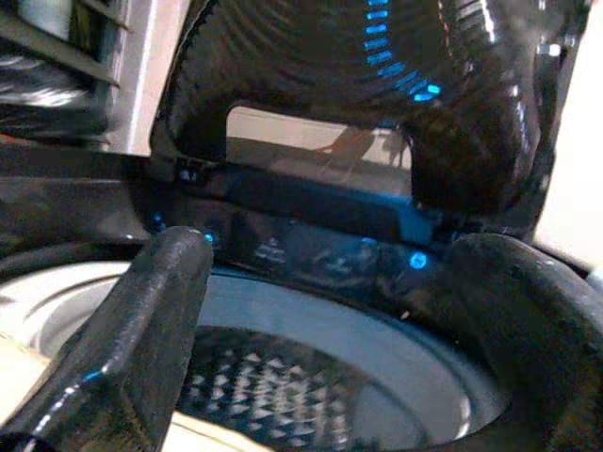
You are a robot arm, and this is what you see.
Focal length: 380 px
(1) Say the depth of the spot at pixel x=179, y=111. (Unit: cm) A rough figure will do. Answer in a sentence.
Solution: The spot at pixel x=179, y=111 sits about 52 cm away.
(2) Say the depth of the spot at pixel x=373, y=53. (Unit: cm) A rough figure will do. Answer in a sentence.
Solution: The spot at pixel x=373, y=53 sits about 42 cm away.
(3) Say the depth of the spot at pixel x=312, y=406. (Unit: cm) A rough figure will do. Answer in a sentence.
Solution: The spot at pixel x=312, y=406 sits about 52 cm away.
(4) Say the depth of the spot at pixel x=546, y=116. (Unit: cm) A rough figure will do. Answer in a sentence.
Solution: The spot at pixel x=546, y=116 sits about 40 cm away.
